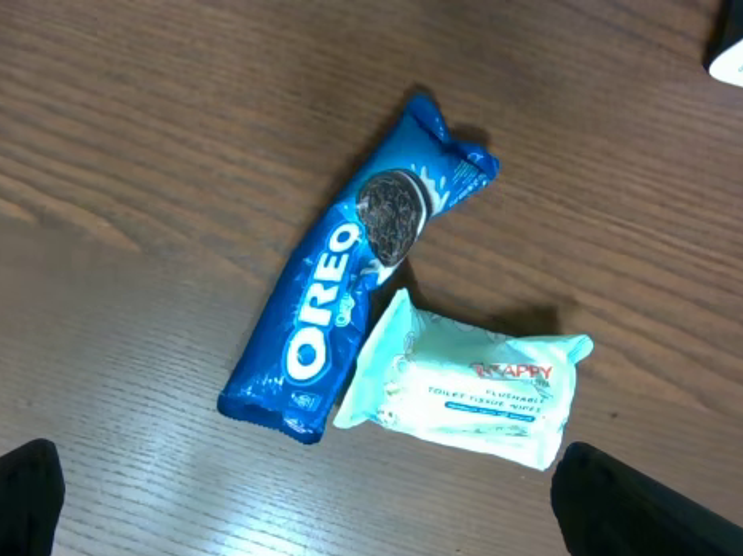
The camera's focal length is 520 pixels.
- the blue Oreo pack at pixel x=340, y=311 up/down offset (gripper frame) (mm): down by 56
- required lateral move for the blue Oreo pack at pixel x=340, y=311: right
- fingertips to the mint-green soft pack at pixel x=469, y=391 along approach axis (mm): 143
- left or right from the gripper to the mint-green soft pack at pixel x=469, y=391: right
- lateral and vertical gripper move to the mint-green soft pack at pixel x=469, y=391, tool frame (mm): right by 84, down by 90
